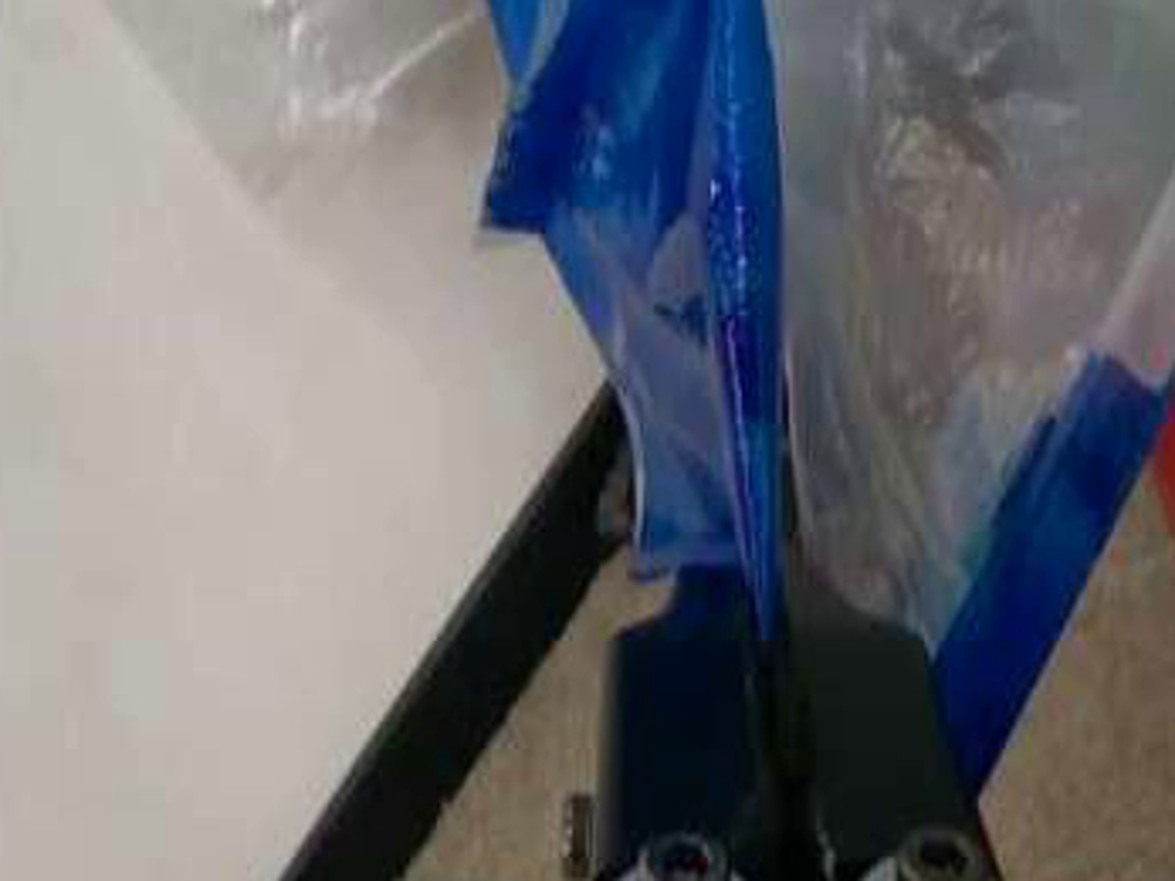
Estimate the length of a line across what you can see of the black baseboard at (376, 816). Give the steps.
Actual size ≈ 4.5 cm
Endpoints: (337, 791), (420, 845)
Size in pixels = sqrt((420 - 337)^2 + (845 - 791)^2) = 99 px
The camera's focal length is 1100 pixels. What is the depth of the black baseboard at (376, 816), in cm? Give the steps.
Depth = focal length * actual size / size in pixels = 1100 * 4.5 / 99 = 50.0 cm
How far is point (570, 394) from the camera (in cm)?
52.6
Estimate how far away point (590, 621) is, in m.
0.54
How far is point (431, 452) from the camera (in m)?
0.50
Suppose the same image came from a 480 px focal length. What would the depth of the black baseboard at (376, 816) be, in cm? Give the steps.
Depth = focal length * actual size / size in pixels = 480 * 4.5 / 99 = 21.8 cm
